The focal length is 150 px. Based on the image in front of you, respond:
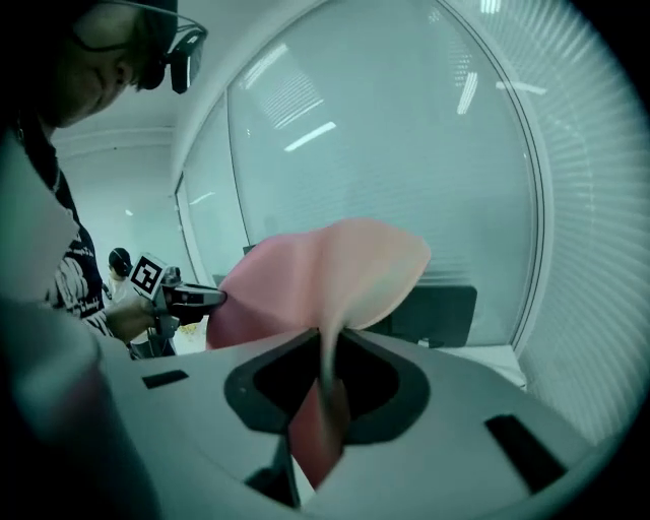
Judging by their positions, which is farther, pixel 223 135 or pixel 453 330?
pixel 223 135

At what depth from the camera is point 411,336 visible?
45.9 cm

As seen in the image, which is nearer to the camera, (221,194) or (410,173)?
(410,173)

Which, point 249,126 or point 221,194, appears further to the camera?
point 221,194

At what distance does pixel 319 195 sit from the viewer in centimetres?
53.4

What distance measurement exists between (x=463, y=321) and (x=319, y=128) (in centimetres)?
79.3

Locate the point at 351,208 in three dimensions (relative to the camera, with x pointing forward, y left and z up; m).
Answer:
(0.491, -0.079, 0.160)

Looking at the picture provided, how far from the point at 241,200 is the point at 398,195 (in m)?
0.809

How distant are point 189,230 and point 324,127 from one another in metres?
2.019

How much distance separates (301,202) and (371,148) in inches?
12.60

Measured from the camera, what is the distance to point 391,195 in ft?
1.368

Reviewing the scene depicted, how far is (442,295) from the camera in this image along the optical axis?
37.6cm

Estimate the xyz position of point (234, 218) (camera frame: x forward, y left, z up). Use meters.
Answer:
(0.862, 0.588, 0.239)

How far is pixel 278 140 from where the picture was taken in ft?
1.793

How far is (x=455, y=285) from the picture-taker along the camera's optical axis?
35.5cm

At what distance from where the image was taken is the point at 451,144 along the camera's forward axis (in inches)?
11.34

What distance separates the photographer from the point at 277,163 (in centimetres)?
58.3

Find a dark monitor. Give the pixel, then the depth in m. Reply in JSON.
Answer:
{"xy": [441, 309], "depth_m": 0.386}
